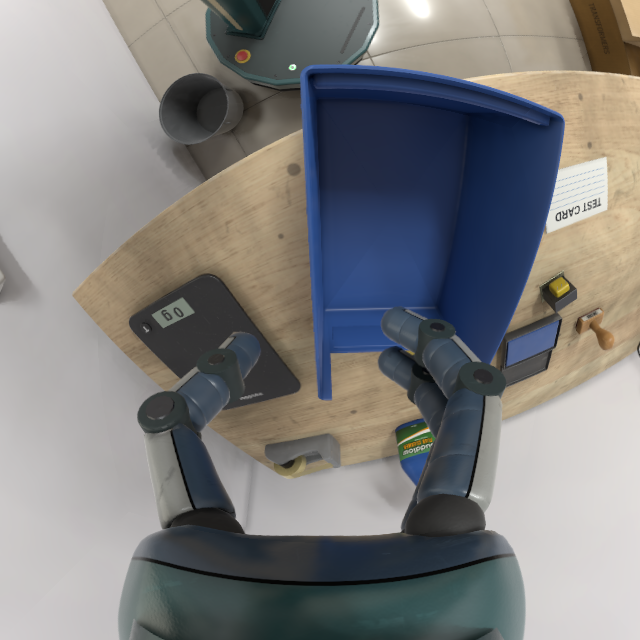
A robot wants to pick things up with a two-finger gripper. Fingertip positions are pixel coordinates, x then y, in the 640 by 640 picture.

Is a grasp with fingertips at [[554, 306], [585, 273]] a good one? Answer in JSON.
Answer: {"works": false, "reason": "slips"}

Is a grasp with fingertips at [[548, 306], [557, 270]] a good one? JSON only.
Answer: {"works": true}

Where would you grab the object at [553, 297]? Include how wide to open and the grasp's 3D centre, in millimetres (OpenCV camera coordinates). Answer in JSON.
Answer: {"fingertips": [[537, 305], [571, 270]], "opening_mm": 73, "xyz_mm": [324, -44, 295]}

